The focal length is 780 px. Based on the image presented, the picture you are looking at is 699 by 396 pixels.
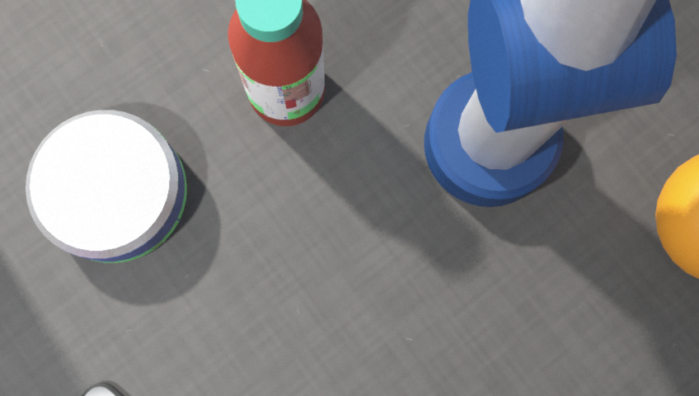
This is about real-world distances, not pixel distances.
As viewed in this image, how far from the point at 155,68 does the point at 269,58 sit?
0.440ft

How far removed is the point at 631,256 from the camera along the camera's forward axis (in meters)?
0.47

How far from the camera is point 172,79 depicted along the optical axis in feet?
1.58

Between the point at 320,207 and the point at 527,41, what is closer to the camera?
the point at 527,41

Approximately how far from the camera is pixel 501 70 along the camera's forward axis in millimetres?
295

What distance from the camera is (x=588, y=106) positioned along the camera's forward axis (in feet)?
0.99

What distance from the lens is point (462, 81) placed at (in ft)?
1.47

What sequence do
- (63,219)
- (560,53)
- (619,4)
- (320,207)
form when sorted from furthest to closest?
(320,207), (63,219), (560,53), (619,4)

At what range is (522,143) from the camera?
0.38 m

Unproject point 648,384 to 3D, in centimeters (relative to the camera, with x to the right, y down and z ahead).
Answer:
(17.4, 10.8, 45.4)

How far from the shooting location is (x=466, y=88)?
0.45 meters

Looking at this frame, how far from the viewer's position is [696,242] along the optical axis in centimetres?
41.4

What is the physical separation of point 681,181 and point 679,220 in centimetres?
2.2

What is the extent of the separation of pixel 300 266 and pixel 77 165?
0.14 meters

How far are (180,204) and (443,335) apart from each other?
171 mm

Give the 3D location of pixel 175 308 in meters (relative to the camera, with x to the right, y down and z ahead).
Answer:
(-0.102, 0.065, 0.457)

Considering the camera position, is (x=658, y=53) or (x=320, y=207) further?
(x=320, y=207)
